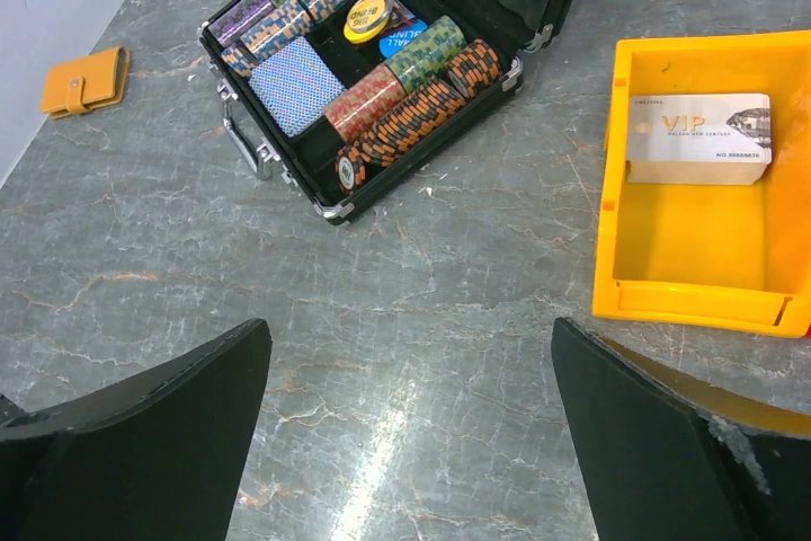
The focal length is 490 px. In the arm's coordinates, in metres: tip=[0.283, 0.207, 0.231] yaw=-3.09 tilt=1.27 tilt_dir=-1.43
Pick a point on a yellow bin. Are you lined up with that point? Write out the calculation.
Yellow bin: pixel (716, 299)
Going straight down, the gripper lands at: (496, 404)
Offset right in the image ≈ 0.140 m
Offset up in the image ≈ 0.052 m
Image right, in the arm's axes = (cos(yaw), sin(yaw)) = (cos(-3.09), sin(-3.09)) = (-0.999, -0.052)
Image up, in the arm's axes = (-sin(yaw), cos(yaw)) = (0.052, -0.999)
Move = offset right · image right + offset up · image up = 0.140 · (-0.999, -0.052) + 0.052 · (0.052, -0.999) = (-0.137, -0.059) m
Goal = tip + move = (0.283, 0.207) + (-0.137, -0.059) = (0.146, 0.148) m
Length of the move = √((-0.137)² + (-0.059)²) = 0.149 m
Lined up (within 0.02 m)? 0.149 ≥ 0.02, so no
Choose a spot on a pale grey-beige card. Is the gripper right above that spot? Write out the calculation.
Pale grey-beige card: pixel (700, 135)
Going straight down, the gripper lands at: (496, 404)
Offset right in the image ≈ 0.155 m
Offset up in the image ≈ 0.170 m
Image right, in the arm's axes = (cos(yaw), sin(yaw)) = (cos(-3.09), sin(-3.09)) = (-0.999, -0.052)
Image up, in the arm's axes = (-sin(yaw), cos(yaw)) = (0.052, -0.999)
Move = offset right · image right + offset up · image up = 0.155 · (-0.999, -0.052) + 0.170 · (0.052, -0.999) = (-0.146, -0.178) m
Goal = tip + move = (0.283, 0.207) + (-0.146, -0.178) = (0.137, 0.029) m
Length of the move = √((-0.146)² + (-0.178)²) = 0.230 m
Lined up (within 0.02 m)? 0.230 ≥ 0.02, so no
